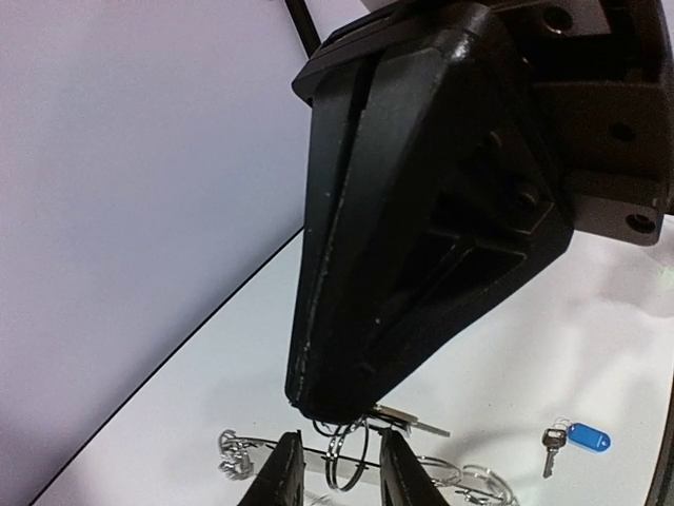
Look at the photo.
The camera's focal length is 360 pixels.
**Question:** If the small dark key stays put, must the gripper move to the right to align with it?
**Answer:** Yes

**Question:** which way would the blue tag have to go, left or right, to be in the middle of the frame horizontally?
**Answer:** Left

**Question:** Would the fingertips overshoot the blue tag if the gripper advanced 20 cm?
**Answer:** Yes

